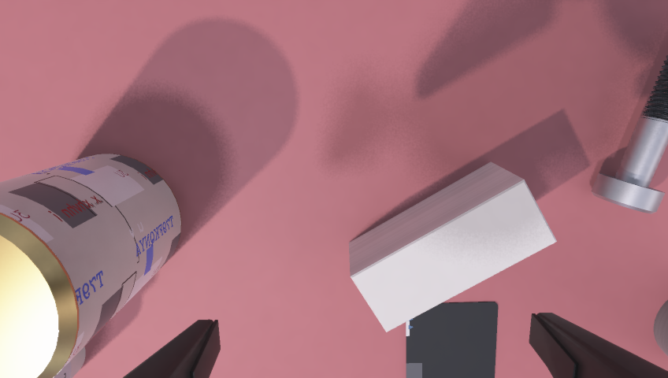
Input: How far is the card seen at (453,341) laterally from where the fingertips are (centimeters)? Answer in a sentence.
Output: The lateral offset of the card seen at (453,341) from the gripper fingertips is 6.0 cm right.
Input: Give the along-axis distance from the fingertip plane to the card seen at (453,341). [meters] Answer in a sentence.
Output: The along-axis distance from the fingertips to the card seen at (453,341) works out to 0.114 m.
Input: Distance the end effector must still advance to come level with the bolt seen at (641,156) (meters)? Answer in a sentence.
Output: Measured along the approach axis, the fingertips are short of the bolt seen at (641,156) by 0.093 m.
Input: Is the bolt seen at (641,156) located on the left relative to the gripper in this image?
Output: no
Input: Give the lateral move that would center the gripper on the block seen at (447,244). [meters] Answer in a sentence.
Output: With respect to the gripper tips, the lateral displacement of the block seen at (447,244) is 0.040 m right.
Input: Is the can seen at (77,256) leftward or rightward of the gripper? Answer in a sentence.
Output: With the gripper as reference, the can seen at (77,256) sits to the left.
